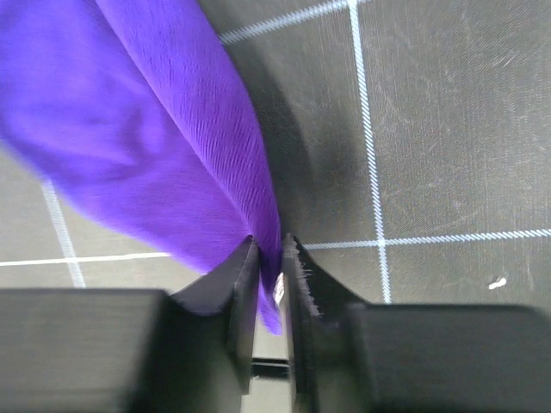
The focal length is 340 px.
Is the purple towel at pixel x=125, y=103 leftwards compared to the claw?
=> Yep.
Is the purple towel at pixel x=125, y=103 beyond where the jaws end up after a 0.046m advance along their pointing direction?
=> Yep.
